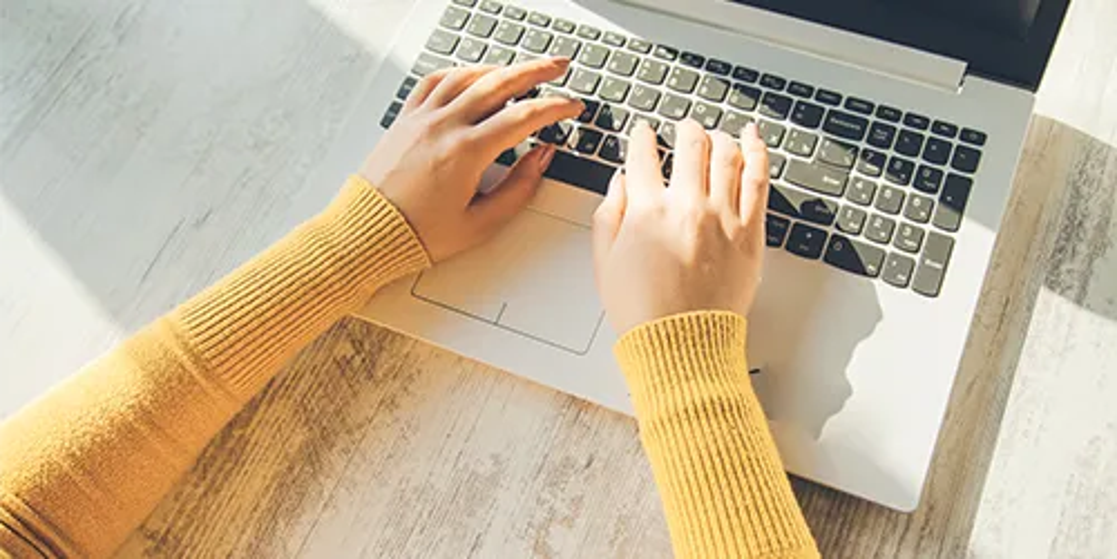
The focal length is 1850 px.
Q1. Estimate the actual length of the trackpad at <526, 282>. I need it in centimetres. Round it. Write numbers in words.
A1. ten centimetres

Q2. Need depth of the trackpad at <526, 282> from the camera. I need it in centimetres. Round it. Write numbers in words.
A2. one hundred seven centimetres

